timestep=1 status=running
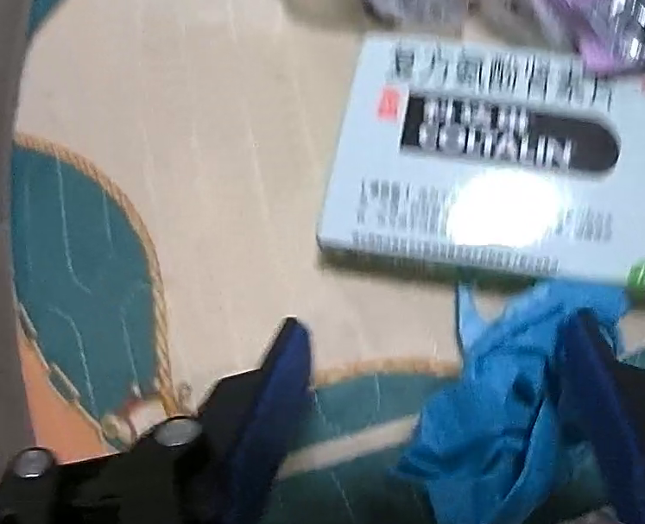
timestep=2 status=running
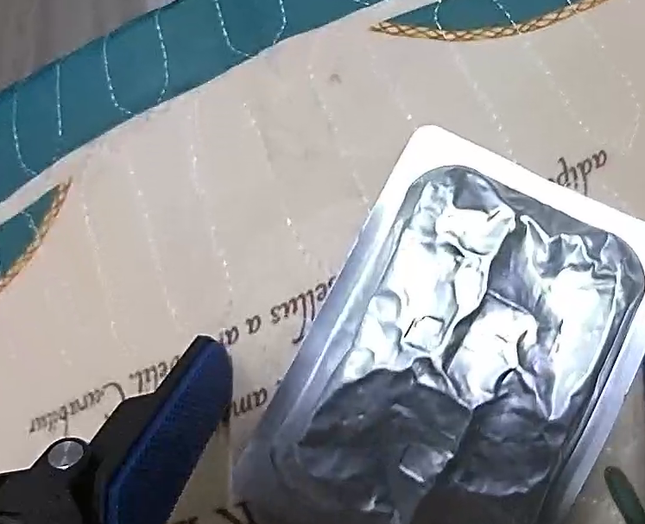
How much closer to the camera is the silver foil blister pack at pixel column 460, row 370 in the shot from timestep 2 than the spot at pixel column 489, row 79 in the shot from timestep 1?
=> 4.6cm
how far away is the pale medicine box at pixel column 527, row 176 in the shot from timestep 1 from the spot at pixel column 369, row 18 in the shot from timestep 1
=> 8.6cm
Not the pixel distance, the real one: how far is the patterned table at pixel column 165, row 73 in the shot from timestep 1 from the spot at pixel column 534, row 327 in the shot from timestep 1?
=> 15.4cm
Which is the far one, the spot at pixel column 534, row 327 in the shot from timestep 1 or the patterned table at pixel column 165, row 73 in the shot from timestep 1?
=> The patterned table at pixel column 165, row 73 in the shot from timestep 1
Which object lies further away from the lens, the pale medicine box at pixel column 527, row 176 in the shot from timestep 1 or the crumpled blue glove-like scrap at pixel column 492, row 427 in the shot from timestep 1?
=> The pale medicine box
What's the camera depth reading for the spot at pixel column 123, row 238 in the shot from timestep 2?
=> 13.5cm
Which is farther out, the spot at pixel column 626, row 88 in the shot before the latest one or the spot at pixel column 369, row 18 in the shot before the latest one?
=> The spot at pixel column 369, row 18 in the shot before the latest one
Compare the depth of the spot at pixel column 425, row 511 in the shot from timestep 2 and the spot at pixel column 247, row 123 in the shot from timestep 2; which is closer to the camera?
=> The spot at pixel column 425, row 511 in the shot from timestep 2
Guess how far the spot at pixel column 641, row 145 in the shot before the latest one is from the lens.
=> 13.3cm
